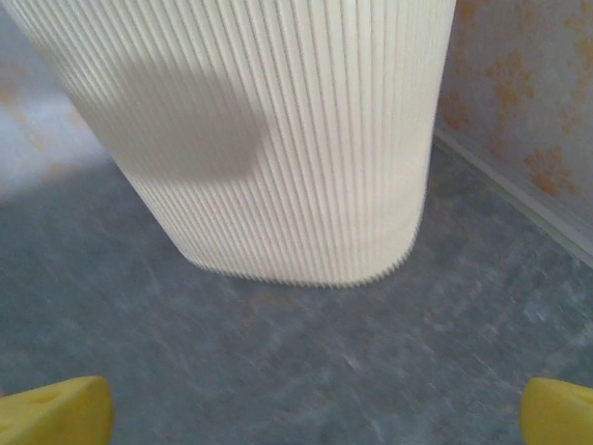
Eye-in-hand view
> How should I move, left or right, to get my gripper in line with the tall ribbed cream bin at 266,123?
Left.
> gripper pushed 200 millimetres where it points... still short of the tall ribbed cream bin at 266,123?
No.
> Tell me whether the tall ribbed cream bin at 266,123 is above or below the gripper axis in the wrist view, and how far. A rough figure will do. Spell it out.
Up forty-two millimetres.
